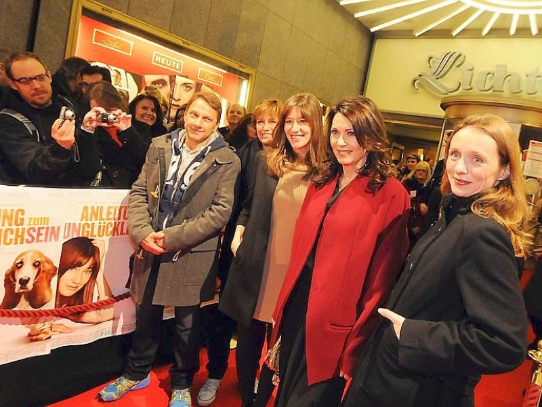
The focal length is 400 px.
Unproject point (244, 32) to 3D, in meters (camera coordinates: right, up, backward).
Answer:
(-0.40, 2.58, -6.08)

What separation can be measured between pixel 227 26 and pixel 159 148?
13.7 ft

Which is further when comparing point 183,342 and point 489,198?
point 183,342

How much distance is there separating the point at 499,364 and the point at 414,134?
10.5 metres

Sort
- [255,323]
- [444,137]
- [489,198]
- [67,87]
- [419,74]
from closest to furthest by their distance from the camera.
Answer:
[489,198] < [255,323] < [67,87] < [444,137] < [419,74]

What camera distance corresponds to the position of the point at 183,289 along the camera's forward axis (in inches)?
86.7

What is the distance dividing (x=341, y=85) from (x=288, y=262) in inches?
286

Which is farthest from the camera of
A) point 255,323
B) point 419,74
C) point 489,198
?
point 419,74

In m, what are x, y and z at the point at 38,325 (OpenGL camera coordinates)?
(-1.18, -0.62, -2.04)

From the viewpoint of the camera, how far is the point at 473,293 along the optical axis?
107 centimetres

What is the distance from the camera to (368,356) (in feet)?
4.45

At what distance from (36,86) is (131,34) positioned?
9.55 ft

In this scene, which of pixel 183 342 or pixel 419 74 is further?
pixel 419 74

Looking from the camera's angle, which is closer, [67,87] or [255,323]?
[255,323]

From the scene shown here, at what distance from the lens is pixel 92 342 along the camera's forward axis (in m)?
2.32

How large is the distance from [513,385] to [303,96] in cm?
299

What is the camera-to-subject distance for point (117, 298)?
2346mm

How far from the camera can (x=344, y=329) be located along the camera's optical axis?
5.18 feet

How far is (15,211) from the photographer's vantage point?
6.06 feet

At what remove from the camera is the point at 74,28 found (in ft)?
13.4

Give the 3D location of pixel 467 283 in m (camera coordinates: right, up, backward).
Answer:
(0.53, -0.22, -1.08)

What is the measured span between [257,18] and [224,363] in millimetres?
5376

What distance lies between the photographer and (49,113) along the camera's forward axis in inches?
84.8
